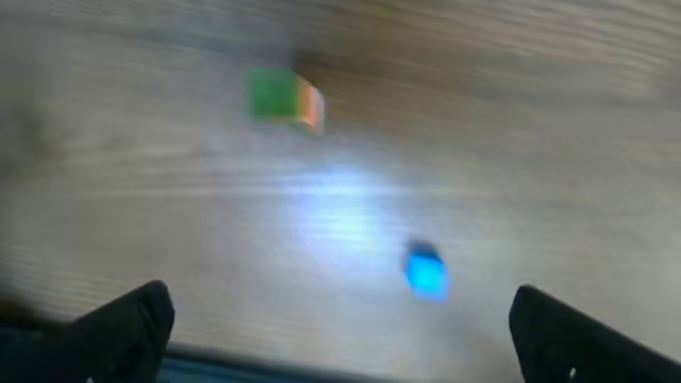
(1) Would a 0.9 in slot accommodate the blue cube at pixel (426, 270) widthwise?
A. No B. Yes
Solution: A. No
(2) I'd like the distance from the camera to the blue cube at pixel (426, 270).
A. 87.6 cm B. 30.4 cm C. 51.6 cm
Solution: B. 30.4 cm
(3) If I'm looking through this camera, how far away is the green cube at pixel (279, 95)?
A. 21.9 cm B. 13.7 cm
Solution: A. 21.9 cm
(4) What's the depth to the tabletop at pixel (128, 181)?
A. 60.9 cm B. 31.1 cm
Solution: B. 31.1 cm
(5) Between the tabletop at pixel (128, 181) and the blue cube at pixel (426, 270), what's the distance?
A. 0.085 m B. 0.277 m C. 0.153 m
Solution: B. 0.277 m
